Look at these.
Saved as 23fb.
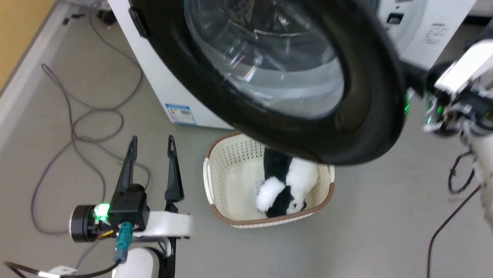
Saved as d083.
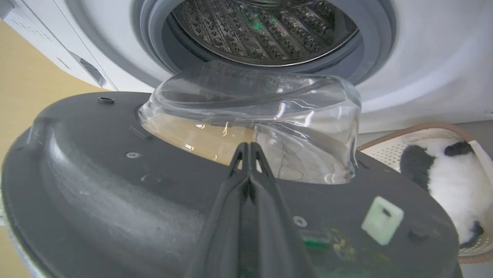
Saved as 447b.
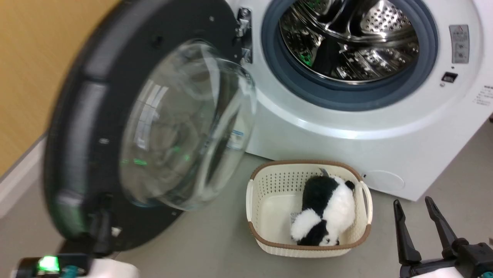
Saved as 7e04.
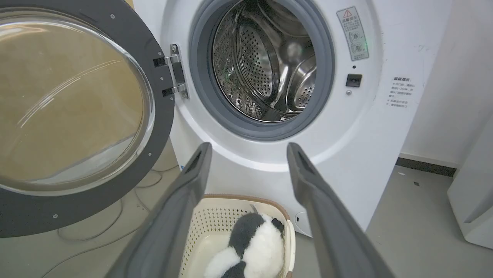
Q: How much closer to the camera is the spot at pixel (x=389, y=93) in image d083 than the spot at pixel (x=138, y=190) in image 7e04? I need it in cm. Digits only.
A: 49.7
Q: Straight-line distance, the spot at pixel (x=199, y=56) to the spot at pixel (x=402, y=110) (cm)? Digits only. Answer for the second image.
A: 41.3
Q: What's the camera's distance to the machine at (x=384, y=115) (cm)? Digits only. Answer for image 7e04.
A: 30.6
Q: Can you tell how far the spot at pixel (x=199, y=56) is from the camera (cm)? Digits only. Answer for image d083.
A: 40.4
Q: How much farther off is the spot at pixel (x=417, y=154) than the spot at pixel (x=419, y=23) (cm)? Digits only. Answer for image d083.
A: 17.4
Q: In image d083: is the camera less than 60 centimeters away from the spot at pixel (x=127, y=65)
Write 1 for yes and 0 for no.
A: 1
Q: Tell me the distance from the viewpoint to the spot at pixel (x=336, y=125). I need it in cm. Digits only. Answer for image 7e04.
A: 37.1
